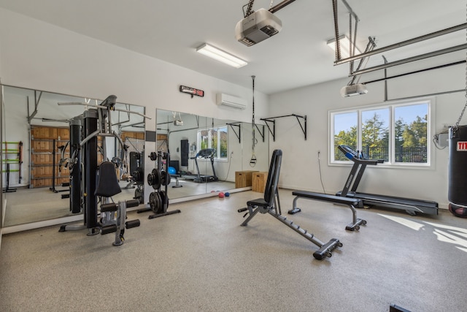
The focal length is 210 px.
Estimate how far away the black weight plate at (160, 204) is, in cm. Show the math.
Opposite edges: (161, 191), (159, 213)
Real span: about 41.5 cm
Apparent span = sqrt((161 - 159)^2 + (213 - 191)^2) = 22 px
Distance from the camera = focal length * real span / apparent span = 210 * 41.5 / 22 = 396.1 cm
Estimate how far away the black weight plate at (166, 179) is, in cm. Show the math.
Opposite edges: (164, 170), (164, 185)
Real span: about 28.0 cm
Apparent span = 185 - 170 = 15 px
Distance from the camera = focal length * real span / apparent span = 210 * 28.0 / 15 = 392.0 cm
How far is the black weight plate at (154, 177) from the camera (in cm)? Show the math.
Opposite edges: (154, 168), (154, 189)
Real span: about 39.3 cm
Apparent span = 189 - 168 = 21 px
Distance from the camera = focal length * real span / apparent span = 210 * 39.3 / 21 = 393.0 cm
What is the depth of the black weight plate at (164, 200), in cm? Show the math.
Opposite edges: (163, 190), (166, 208)
Real span: about 34.0 cm
Apparent span = sqrt((166 - 163)^2 + (208 - 190)^2) = 18 px
Distance from the camera = focal length * real span / apparent span = 210 * 34.0 / 18 = 396.7 cm
